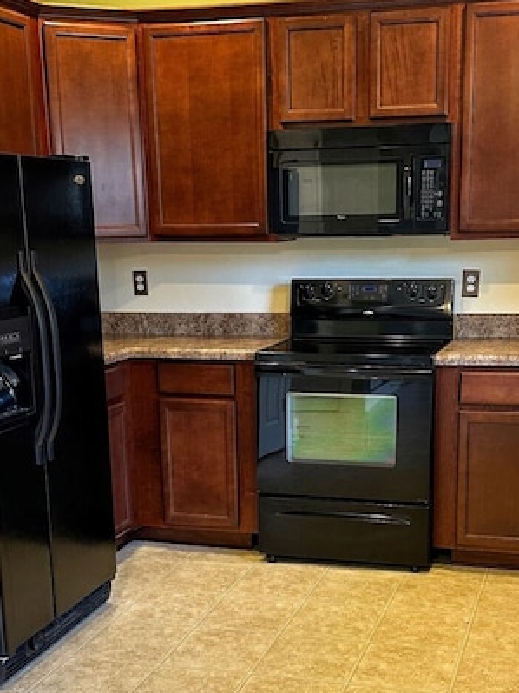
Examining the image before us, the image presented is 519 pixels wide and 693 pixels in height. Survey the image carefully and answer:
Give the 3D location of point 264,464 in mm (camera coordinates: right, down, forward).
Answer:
(22, 492, 4131)

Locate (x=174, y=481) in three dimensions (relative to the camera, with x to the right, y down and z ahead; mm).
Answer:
(-369, 589, 4313)

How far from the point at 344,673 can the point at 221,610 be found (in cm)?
69

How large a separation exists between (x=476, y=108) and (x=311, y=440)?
4.66 feet

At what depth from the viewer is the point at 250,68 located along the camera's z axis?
13.8 feet

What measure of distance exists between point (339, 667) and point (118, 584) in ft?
3.83

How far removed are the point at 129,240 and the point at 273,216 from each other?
0.65m

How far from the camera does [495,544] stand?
389 centimetres

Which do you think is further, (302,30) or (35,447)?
(302,30)

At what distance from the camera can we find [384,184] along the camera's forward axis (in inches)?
161

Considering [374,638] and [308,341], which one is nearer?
[374,638]

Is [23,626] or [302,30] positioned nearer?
[23,626]

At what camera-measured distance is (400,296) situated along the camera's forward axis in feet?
14.3

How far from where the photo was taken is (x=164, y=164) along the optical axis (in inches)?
172

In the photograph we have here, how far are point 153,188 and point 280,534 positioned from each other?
5.10ft

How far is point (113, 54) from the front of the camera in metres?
4.32

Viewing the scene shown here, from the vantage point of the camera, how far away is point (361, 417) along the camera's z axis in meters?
3.97

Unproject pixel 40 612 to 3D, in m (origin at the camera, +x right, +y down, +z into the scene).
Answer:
(-0.72, 0.87, 3.21)

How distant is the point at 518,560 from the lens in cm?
391

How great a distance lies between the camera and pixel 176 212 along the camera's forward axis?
14.4ft

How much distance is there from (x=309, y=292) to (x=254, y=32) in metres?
1.06
